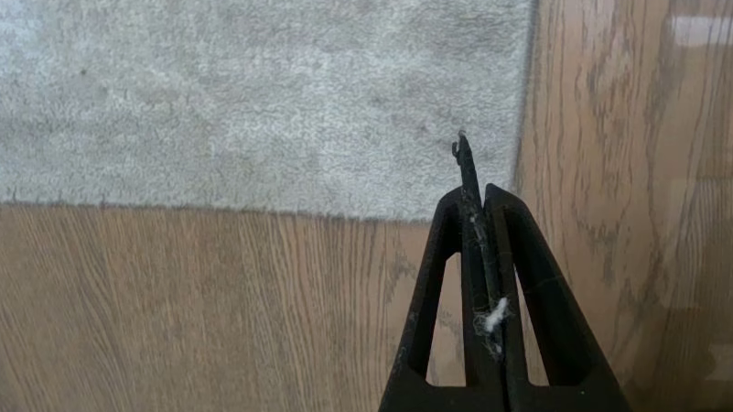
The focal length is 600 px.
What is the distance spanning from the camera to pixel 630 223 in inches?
18.86

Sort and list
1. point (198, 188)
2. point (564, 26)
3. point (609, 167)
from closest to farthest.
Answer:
point (564, 26) → point (609, 167) → point (198, 188)

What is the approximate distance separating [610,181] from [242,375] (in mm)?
388

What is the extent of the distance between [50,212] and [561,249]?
1.471ft

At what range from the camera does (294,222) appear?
516mm

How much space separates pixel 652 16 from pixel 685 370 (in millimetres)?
325

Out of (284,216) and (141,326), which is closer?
(284,216)

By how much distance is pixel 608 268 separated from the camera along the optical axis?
496mm

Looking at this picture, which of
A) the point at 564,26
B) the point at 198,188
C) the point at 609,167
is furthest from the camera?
the point at 198,188

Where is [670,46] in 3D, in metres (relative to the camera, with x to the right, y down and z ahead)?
(0.226, -0.119, 0.425)

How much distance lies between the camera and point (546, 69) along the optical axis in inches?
17.51

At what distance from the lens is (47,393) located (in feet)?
2.13

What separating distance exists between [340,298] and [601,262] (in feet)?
0.77

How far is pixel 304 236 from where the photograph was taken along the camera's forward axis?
52.0cm

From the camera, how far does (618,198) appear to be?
47.3cm

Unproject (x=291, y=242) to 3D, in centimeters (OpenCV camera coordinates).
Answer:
(-6.4, 3.2, 52.4)

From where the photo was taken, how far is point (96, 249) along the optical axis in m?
0.56

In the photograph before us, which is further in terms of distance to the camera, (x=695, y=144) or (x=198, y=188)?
(x=198, y=188)

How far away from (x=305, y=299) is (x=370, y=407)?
0.13m

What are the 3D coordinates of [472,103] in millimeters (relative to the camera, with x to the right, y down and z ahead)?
(80, -76, 444)

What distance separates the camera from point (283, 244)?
52.6 cm

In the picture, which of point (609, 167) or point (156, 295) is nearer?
point (609, 167)

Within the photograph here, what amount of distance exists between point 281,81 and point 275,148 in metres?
0.05
